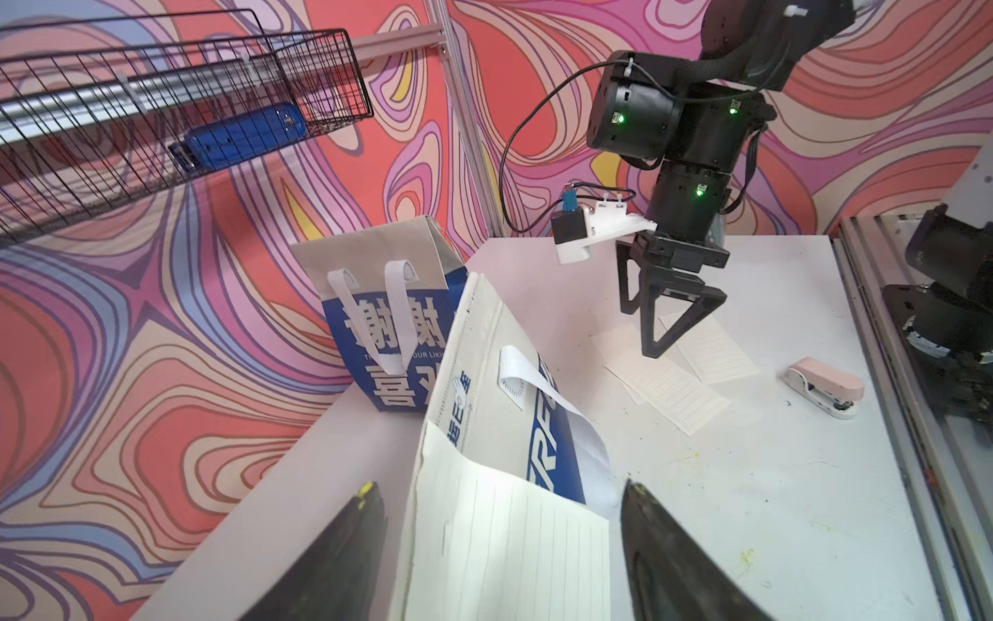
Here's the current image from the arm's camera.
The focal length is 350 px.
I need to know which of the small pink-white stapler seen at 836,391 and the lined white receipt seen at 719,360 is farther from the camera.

lined white receipt

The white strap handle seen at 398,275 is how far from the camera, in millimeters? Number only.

380

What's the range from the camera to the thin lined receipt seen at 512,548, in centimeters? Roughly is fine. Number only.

16

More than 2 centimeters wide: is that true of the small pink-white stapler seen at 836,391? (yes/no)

Yes.

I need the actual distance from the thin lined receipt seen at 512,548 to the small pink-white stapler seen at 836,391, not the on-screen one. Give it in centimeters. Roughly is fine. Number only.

40

